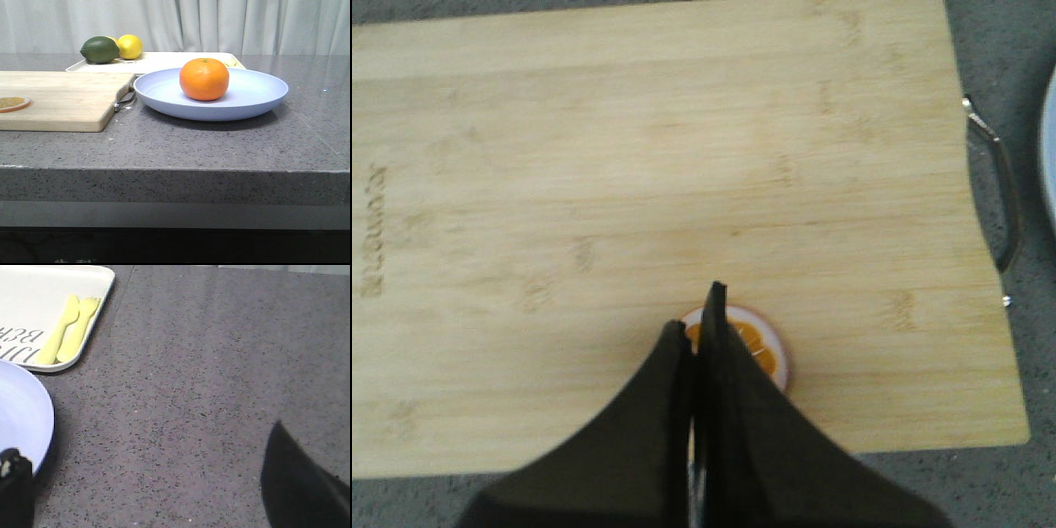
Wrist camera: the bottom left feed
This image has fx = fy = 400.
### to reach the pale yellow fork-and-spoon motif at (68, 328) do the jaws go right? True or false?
False

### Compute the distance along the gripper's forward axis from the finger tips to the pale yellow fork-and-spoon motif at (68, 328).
Estimated 38.7 centimetres.

